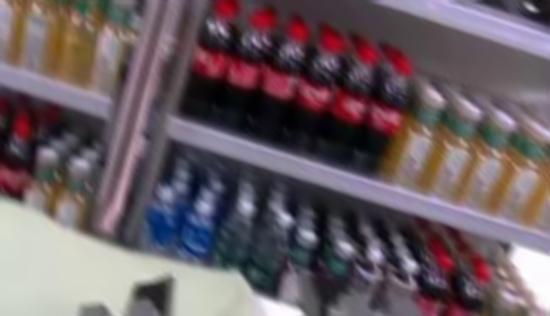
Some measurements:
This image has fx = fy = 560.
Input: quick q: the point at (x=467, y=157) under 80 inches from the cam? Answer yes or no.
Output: yes
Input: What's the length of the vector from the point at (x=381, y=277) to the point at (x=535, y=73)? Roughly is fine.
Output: 26 inches
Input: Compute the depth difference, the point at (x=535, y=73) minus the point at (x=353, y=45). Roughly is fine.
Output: 9 inches
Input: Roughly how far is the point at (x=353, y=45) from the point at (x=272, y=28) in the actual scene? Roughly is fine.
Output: 8 inches
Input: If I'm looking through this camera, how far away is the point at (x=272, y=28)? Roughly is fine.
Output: 43 inches
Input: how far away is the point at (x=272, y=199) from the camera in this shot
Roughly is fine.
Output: 48 inches
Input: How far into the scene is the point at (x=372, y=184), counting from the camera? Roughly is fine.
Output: 43 inches
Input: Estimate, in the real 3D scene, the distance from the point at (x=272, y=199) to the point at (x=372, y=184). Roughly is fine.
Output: 9 inches
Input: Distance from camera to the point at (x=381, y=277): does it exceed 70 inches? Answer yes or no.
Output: no
